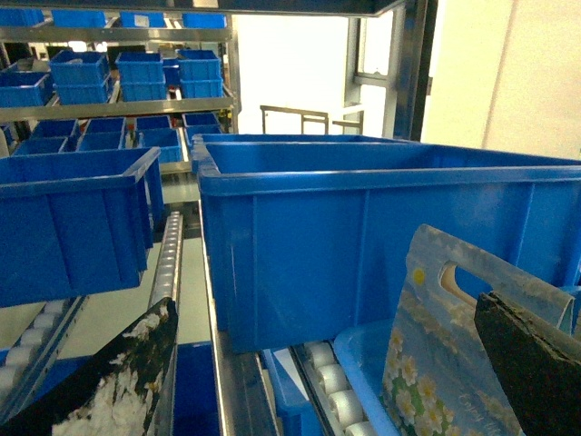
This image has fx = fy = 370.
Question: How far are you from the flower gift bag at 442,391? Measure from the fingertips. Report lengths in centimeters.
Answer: ~17.9 cm.

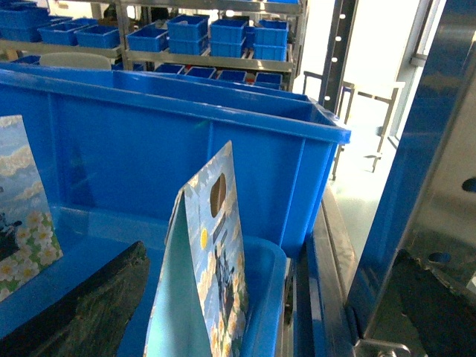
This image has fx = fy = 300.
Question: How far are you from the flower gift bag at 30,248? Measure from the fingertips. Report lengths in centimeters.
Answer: ~29.7 cm.

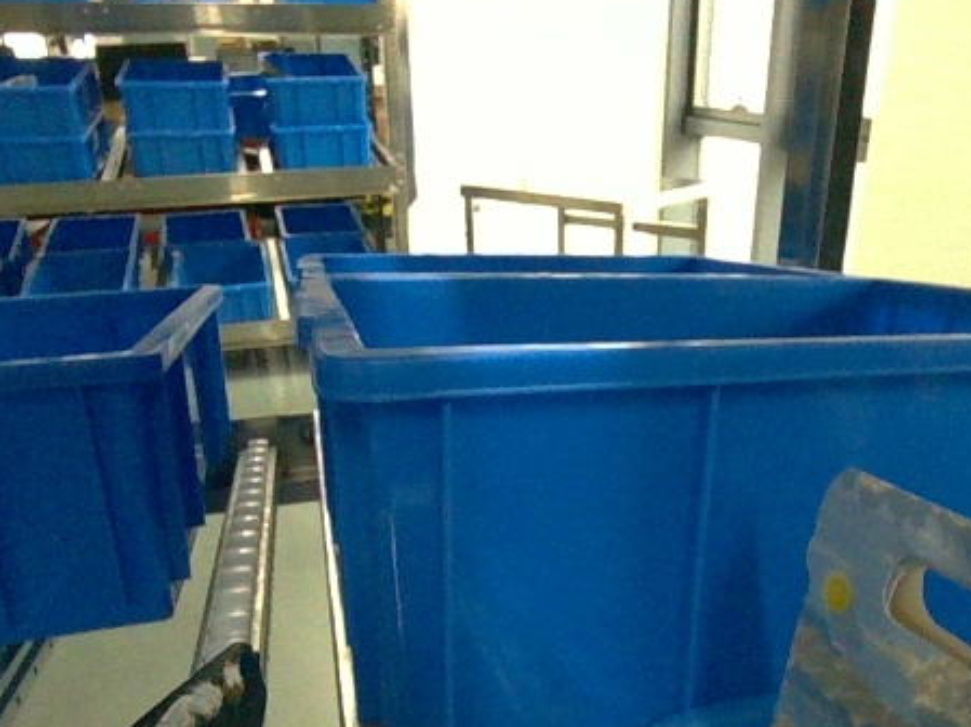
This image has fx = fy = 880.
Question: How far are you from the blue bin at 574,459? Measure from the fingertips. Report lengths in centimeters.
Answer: ~22.1 cm.

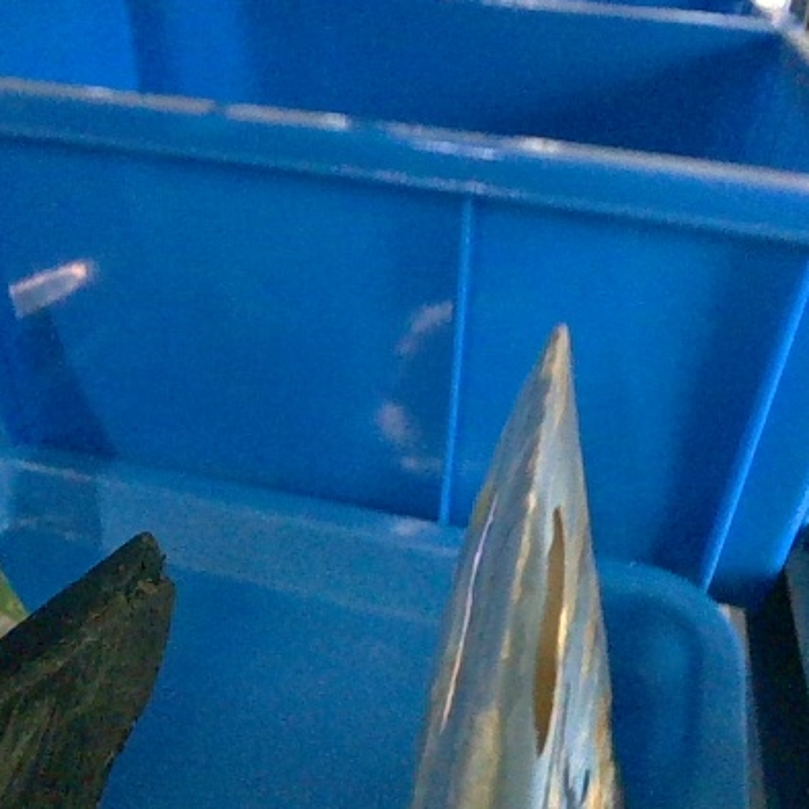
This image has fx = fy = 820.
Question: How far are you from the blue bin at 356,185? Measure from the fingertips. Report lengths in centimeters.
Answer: ~16.6 cm.

